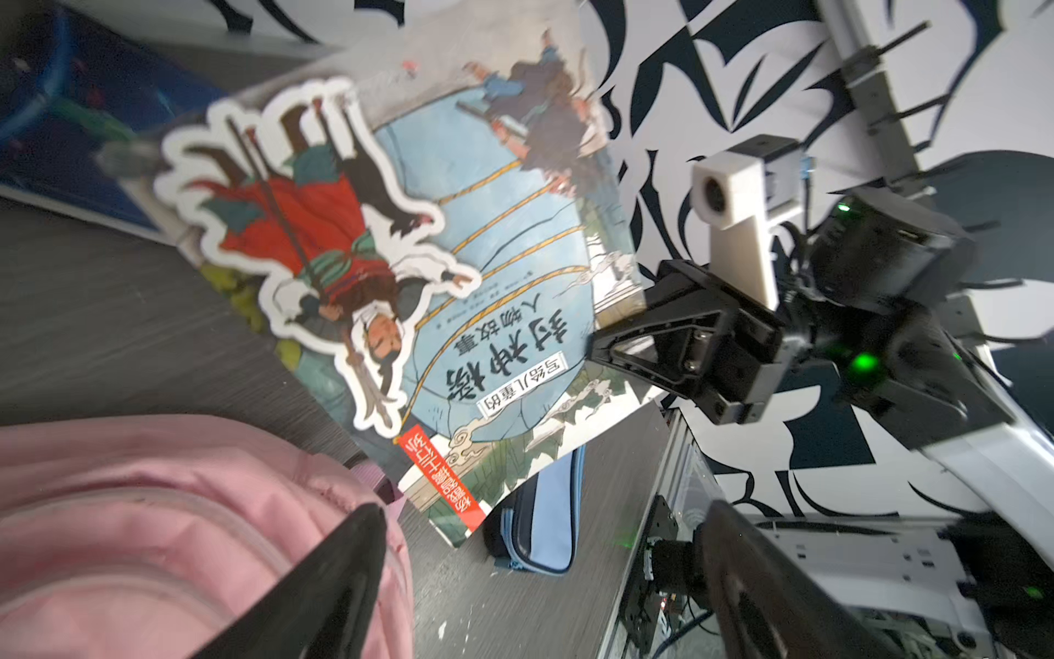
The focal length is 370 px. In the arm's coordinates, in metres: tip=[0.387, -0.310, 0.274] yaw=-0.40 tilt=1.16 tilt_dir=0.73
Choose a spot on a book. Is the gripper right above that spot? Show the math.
Book: pixel (514, 257)
Where the gripper would land: (296, 534)
Gap right in the picture ≈ 0.017 m
Gap up in the picture ≈ 0.108 m
Picture right, in the arm's axes = (cos(yaw), sin(yaw)) = (cos(-0.40), sin(-0.40)) = (0.921, -0.389)
Picture up, in the arm's axes = (-sin(yaw), cos(yaw)) = (0.389, 0.921)
Move = gap right × picture right + gap up × picture up = 0.017 × (0.921, -0.389) + 0.108 × (0.389, 0.921) = (0.058, 0.093) m
New position = tip + move = (0.387, -0.310) + (0.058, 0.093) = (0.445, -0.217) m
Distance to move = √(0.058² + 0.093²) = 0.110 m
Lined up (within 0.02 m)? 0.110 ≥ 0.02, so no
